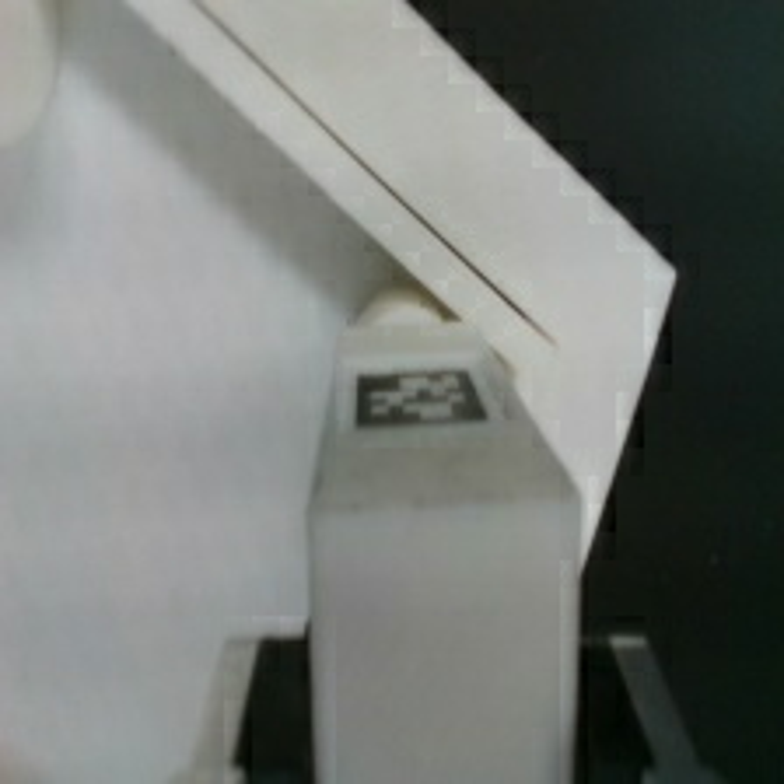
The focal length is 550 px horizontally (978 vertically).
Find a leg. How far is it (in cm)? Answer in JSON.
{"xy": [439, 526], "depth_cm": 6.3}
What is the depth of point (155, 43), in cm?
13.9
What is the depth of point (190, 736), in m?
0.160
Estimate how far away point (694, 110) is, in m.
0.148
